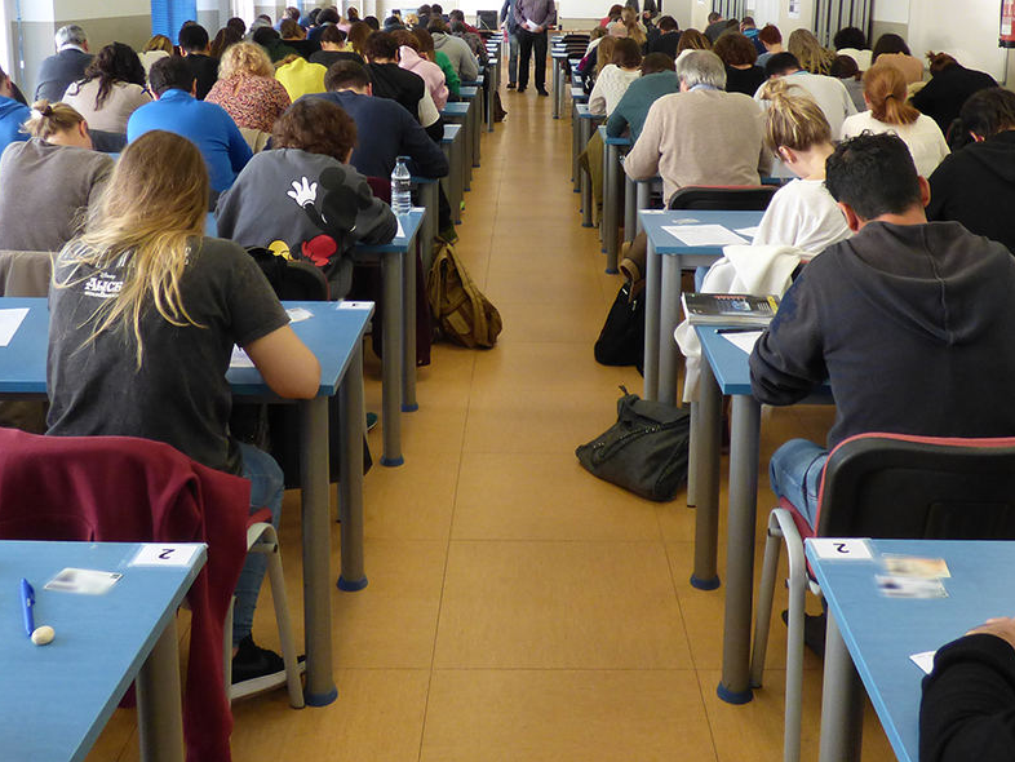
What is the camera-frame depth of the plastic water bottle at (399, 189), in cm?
444.1
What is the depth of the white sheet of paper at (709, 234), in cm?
357.4
